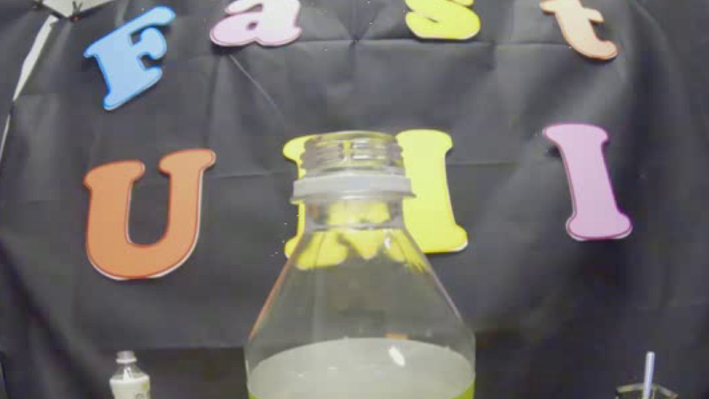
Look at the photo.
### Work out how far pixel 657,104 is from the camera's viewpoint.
I'd say 34.9 inches.

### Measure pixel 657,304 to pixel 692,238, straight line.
Around 8.5 inches, point to point.

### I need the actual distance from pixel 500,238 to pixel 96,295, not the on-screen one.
Roughly 31.7 inches.

